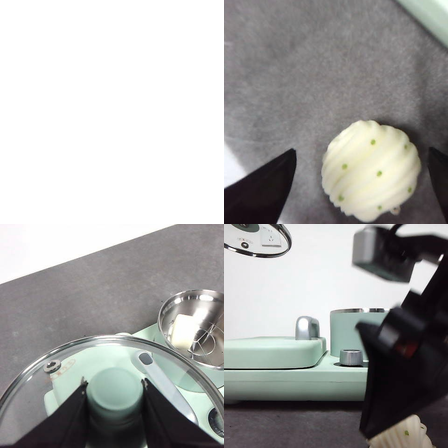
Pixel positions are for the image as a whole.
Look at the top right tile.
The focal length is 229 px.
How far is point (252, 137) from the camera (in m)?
0.158
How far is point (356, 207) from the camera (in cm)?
11.5
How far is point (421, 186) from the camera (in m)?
0.146
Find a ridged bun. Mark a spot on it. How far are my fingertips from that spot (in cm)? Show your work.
Where the fingertips would meet: pixel (363, 156), depth ≈ 12.3 cm
Ridged bun: pixel (370, 170), depth ≈ 11.6 cm
Ahead = object depth - fingertip depth = 11.6 - 12.3 = -0.7 cm
Right of the fingertips ≈ 0.4 cm
Down from the fingertips ≈ 0.6 cm
Total distance = sqrt(ahead^2 + right^2 + down^2) = sqrt((-0.7)^2 + 0.4^2 + 0.6^2) = 1.0 cm
